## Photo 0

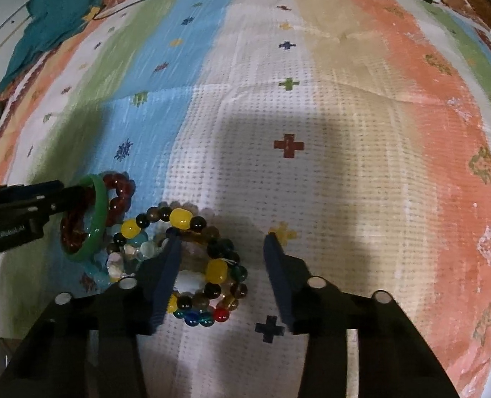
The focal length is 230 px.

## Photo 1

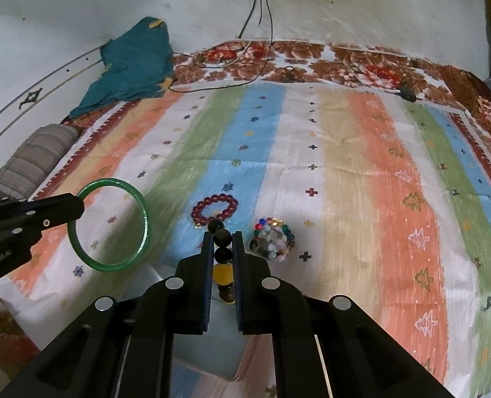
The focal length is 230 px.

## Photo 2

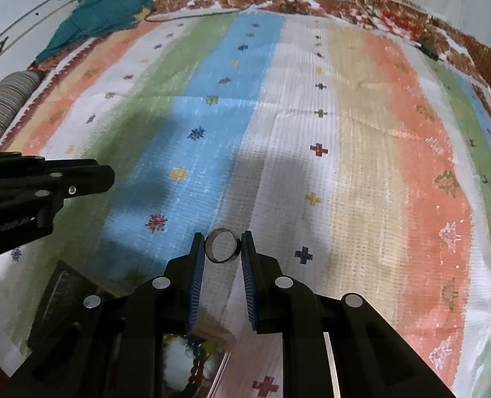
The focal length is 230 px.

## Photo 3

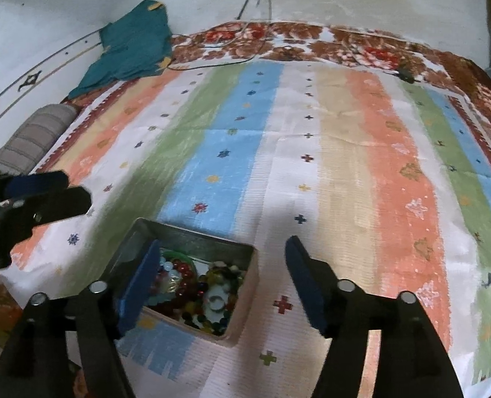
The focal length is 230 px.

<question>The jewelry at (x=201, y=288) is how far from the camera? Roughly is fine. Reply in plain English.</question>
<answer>The depth of the jewelry at (x=201, y=288) is 242 millimeters.</answer>
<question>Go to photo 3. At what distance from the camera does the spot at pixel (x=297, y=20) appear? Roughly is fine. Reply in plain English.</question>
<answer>The spot at pixel (x=297, y=20) sits 744 millimeters from the camera.</answer>
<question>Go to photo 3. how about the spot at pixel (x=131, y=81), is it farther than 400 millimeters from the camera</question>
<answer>yes</answer>
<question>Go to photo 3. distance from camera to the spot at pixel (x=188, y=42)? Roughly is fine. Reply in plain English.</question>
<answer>The picture puts the spot at pixel (x=188, y=42) at a depth of 818 millimeters.</answer>
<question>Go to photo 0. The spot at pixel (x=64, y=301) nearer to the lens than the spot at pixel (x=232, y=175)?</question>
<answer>yes</answer>
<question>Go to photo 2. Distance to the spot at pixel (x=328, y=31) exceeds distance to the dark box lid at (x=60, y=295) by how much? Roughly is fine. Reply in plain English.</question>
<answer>The spot at pixel (x=328, y=31) sits deeper in the scene than the dark box lid at (x=60, y=295), by 281 millimeters.</answer>
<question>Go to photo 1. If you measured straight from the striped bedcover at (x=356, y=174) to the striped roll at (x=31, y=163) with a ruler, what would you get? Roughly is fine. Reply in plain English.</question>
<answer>The actual distance between the striped bedcover at (x=356, y=174) and the striped roll at (x=31, y=163) is close to 872 millimeters.</answer>
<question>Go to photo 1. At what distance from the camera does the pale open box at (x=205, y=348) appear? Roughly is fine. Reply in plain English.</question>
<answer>From the lens, the pale open box at (x=205, y=348) is about 218 millimeters away.</answer>
